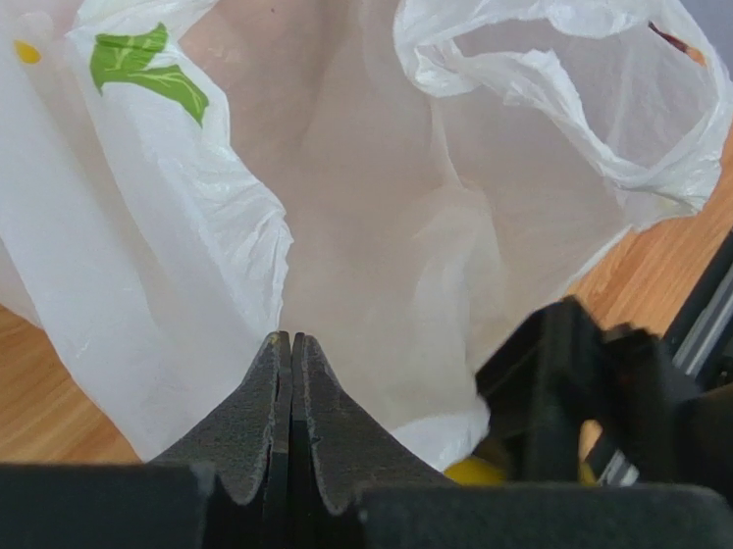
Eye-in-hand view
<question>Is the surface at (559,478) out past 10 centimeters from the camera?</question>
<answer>Yes</answer>
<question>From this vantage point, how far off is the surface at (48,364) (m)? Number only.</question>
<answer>0.313</answer>
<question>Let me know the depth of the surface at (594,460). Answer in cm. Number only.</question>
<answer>50.6</answer>
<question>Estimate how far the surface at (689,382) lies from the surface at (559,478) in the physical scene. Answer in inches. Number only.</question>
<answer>2.6</answer>
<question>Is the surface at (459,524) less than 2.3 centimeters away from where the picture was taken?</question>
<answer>No</answer>
